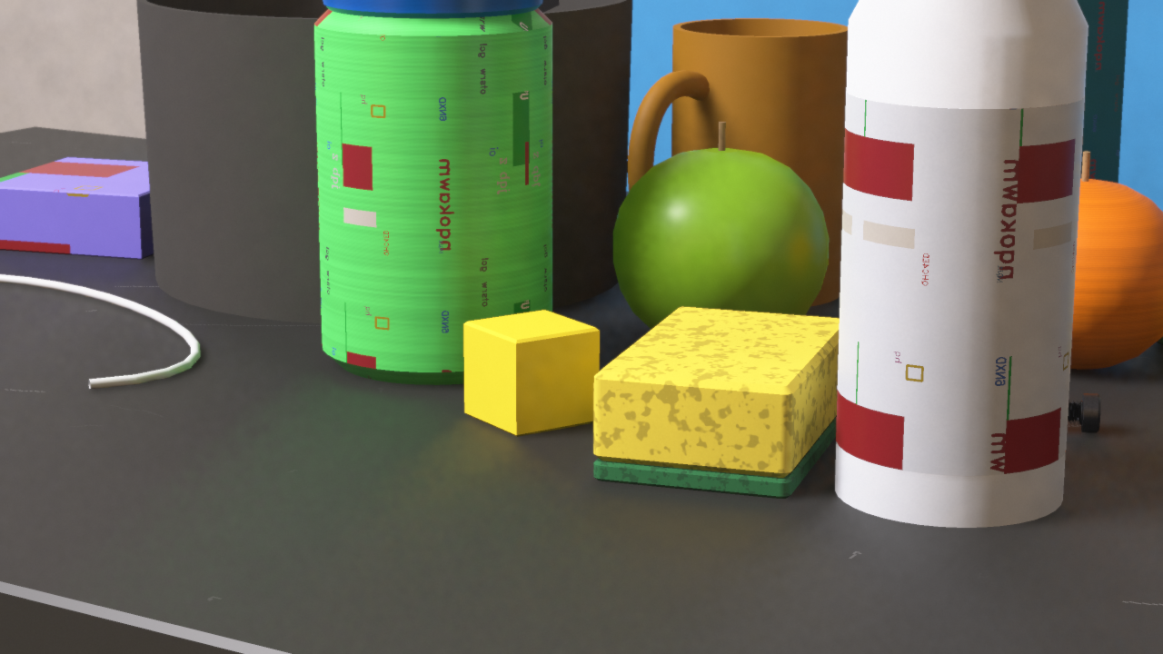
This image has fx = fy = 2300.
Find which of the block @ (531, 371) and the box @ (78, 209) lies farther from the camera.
the box

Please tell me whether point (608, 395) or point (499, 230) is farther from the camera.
point (499, 230)

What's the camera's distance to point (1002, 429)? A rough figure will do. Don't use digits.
sixty-three centimetres

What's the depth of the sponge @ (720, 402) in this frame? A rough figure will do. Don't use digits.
sixty-six centimetres

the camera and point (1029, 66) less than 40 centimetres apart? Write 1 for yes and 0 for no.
0

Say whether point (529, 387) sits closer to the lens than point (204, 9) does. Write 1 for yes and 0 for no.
1

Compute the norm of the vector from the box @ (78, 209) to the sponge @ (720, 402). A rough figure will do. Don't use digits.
forty-two centimetres

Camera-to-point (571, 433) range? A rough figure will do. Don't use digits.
seventy-three centimetres

